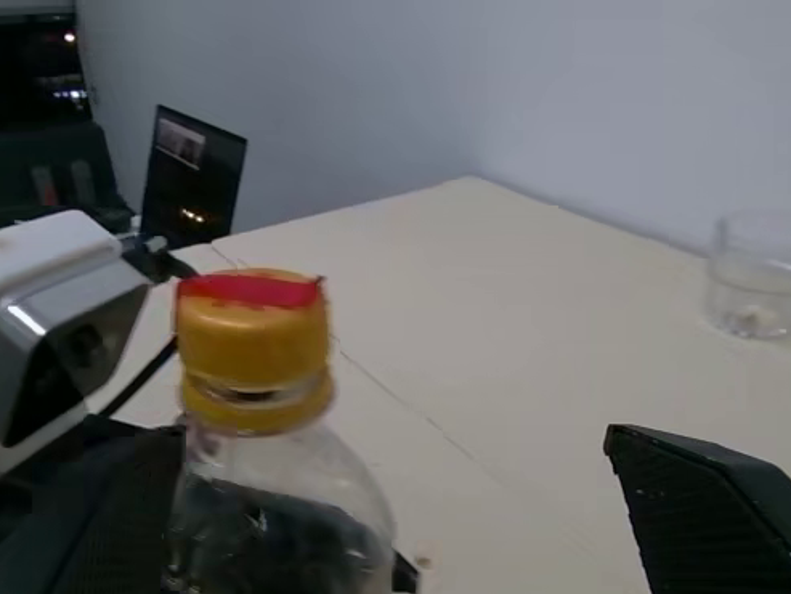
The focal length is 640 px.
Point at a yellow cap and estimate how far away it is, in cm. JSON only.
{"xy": [252, 328], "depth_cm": 10.8}
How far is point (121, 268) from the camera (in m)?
0.158
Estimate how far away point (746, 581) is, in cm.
6.9
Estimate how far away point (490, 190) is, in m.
0.813
